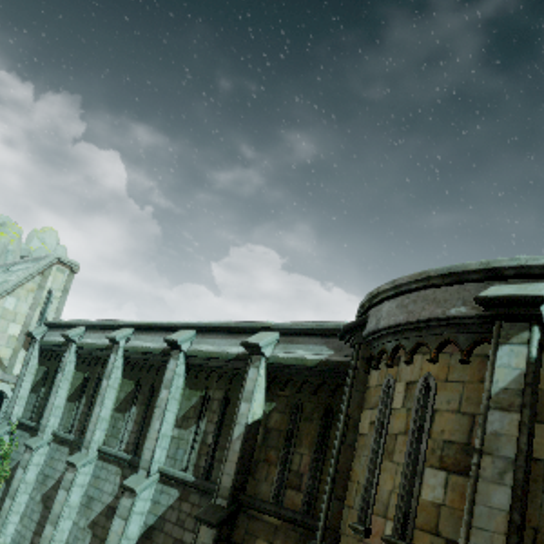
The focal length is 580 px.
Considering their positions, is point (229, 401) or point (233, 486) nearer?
point (233, 486)

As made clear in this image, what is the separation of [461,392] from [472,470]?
4.20 ft

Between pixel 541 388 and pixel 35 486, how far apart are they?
19420mm

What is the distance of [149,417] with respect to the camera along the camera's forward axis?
18.2 m

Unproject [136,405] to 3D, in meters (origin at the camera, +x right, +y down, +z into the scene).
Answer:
(-4.60, 4.55, 19.01)

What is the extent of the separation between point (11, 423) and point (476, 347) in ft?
71.4

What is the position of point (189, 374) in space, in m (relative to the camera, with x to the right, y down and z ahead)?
(-2.62, 3.25, 17.70)

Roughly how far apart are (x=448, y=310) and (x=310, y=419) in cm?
600

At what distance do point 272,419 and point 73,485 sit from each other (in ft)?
27.4

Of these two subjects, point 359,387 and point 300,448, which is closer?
point 359,387

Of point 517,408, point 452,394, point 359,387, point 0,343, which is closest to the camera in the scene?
point 517,408

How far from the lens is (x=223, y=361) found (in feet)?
54.3

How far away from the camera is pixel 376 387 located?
1065 cm

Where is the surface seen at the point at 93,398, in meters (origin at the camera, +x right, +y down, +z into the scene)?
(-6.80, 4.83, 21.19)

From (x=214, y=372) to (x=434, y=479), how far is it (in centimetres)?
940

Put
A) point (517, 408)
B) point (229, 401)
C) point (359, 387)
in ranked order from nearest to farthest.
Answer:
point (517, 408), point (359, 387), point (229, 401)

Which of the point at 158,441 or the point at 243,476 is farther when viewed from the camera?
the point at 158,441

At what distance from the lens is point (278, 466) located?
1396cm

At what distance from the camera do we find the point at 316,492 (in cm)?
1296

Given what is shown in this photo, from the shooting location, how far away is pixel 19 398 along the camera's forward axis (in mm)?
24652

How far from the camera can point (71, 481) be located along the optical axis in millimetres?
18551

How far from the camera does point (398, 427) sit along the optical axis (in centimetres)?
942

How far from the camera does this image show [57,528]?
18.0 meters
